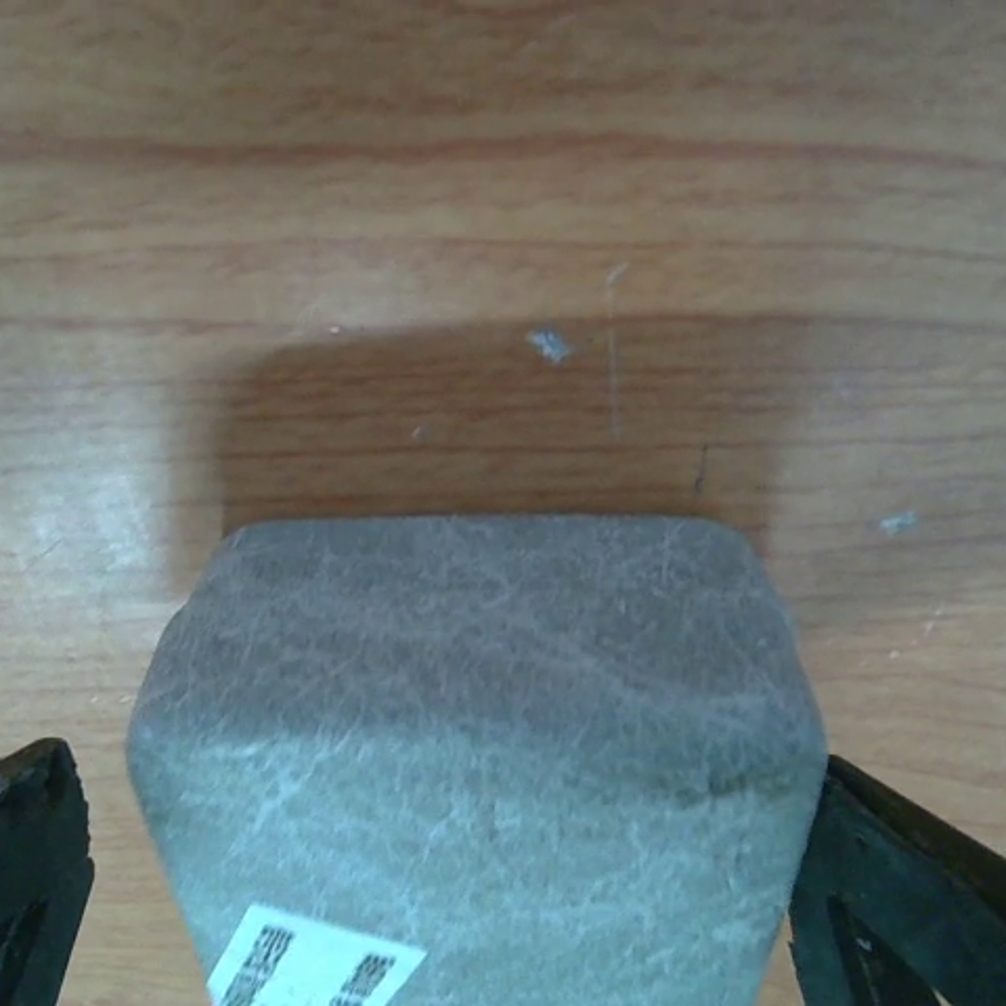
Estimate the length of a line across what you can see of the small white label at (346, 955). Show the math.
True span ≈ 2.3 cm
Edge pixels: (223, 955), (424, 955)
Apparent span = 424 − 223 = 201 px
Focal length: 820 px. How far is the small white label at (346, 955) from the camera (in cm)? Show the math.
Depth = focal length × true span / apparent span = 820 × 2.3 / 201 = 9.4 cm
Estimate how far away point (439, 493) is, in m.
0.097
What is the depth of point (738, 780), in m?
0.071
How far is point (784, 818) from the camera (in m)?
0.074
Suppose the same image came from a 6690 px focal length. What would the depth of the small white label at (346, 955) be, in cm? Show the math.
Depth = focal length × true span / apparent span = 6690 × 2.3 / 201 = 76.6 cm
